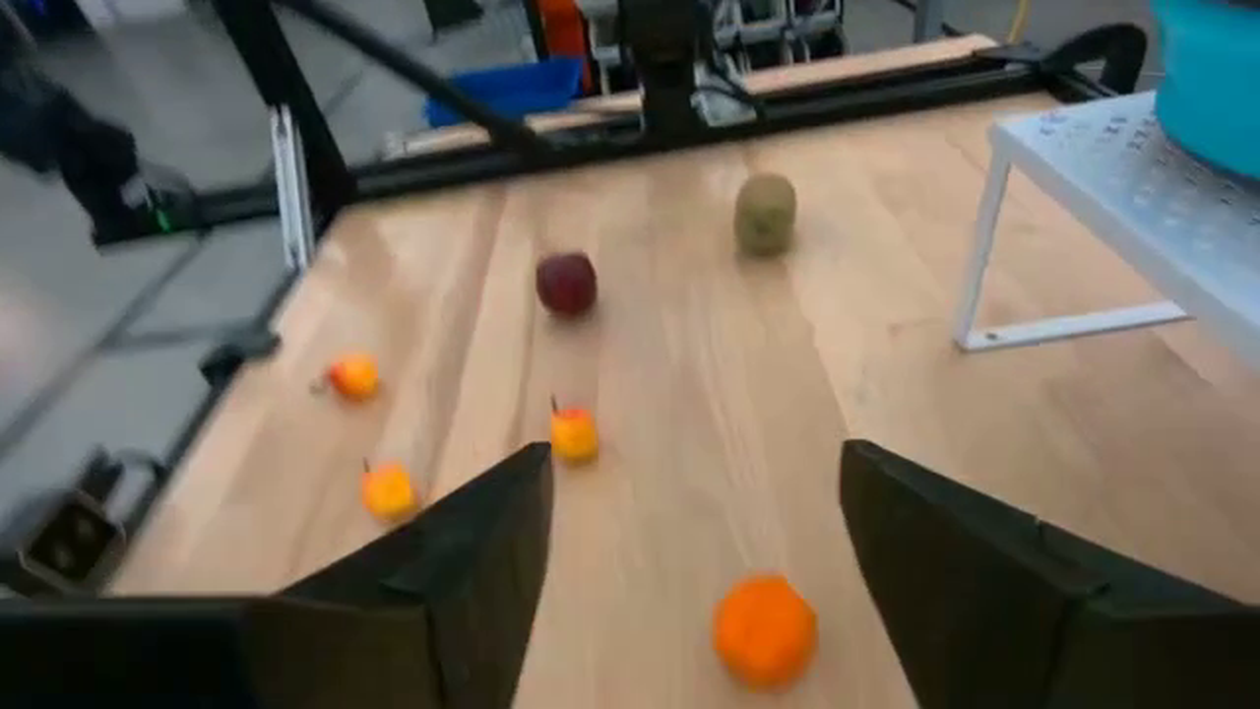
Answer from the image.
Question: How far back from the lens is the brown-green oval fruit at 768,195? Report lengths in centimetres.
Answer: It's roughly 46.5 centimetres from the lens.

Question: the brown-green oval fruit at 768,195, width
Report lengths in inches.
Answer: Around 1.6 inches, I'd say.

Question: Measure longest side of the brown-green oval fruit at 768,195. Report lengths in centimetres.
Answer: It comes to about 6.0 centimetres.

